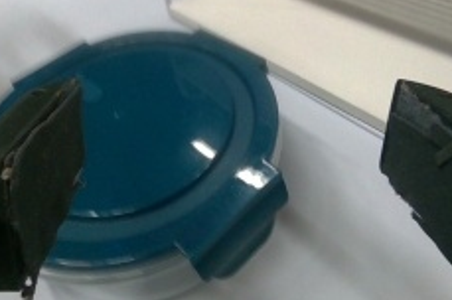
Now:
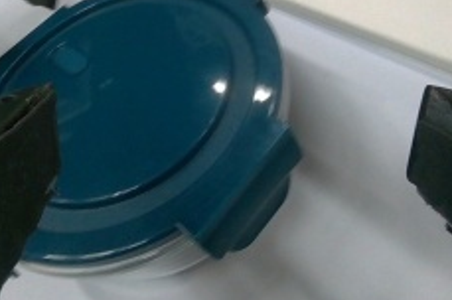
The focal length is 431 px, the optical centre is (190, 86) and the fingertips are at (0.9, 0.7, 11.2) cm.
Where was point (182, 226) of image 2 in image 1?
[179, 246]
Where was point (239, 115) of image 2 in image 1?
[238, 156]
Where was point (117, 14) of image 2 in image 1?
[134, 56]
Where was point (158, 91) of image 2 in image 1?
[166, 128]
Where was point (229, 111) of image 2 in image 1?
[229, 152]
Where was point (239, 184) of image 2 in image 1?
[233, 215]
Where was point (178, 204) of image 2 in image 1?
[176, 226]
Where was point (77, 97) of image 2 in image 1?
[92, 124]
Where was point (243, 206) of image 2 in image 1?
[233, 236]
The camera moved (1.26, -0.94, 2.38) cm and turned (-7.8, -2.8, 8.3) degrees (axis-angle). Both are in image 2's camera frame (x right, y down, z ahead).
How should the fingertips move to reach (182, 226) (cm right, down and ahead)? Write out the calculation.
Match in image 1: (179, 246)
Lens distortion: small
Corrected for the turn = (179, 246) rotated by (7.8, 2.8, -8.3) degrees = (218, 181)
Disparity in y = 181 - 226 = -45 px
Pixels from centre = 181 - 86 = 95 px
Depth = (focal length * move down - pixels from centre * move ahead) / disparity = (431 * (-0.94) - 95 * 2.38) / (-45) = (-405.14 - 226.1) / (-45) = -631.24 / (-45) = 14.0 cm
Right of the camera = (x - centre x) * depth / focal length = (182 - 190) * 14.0 / 431 = -0.3 cm
Down from the camera = (y - centre y) * depth / focal length = (226 - 86) * 14.0 / 431 = 4.5 cm
From the fingertips = (right, down, depth) - fingertips = (-0.3, 4.5, 14.0) - (0.9, 0.7, 11.2) = (-1.2, 3.8, 2.8) cm
If I closed now, would that point be between the fingertips? no
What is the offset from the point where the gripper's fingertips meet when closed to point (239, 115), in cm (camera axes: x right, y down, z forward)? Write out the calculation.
Match in image 1: (238, 156)
Lens distortion: small
Corrected for the turn = (238, 156) rotated by (7.8, 2.8, -8.3) degrees = (264, 88)
Disparity in y = 88 - 115 = -27 px
Pixels from centre = 88 - 86 = 2 px
Depth = (focal length * move down - pixels from centre * move ahead) / disparity = (431 * (-0.94) - 2 * 2.38) / (-27) = (-405.14 - 4.76) / (-27) = -409.9 / (-27) = 15.2 cm
Right of the camera = (x - centre x) * depth / focal length = (239 - 190) * 15.2 / 431 = 1.7 cm
Down from the camera = (y - centre y) * depth / focal length = (115 - 86) * 15.2 / 431 = 1.0 cm
From the fingertips = (right, down, depth) - fingertips = (1.7, 1.0, 15.2) - (0.9, 0.7, 11.2) = (0.8, 0.3, 4.0) cm
If I closed now, would that point be between the fingertips? no
